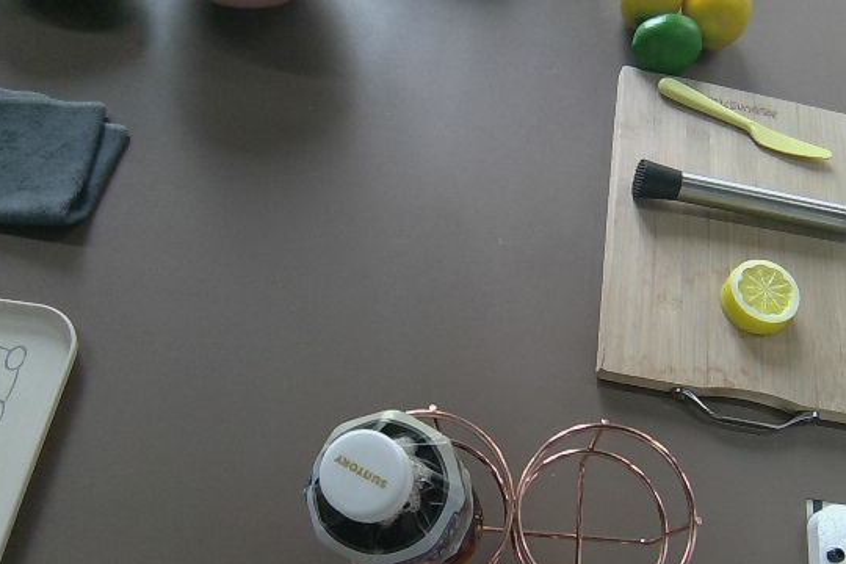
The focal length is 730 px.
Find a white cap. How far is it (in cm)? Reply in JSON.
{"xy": [365, 470], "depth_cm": 31.7}
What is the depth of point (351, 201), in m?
0.600
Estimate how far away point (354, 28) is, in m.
0.682
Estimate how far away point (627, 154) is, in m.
0.651
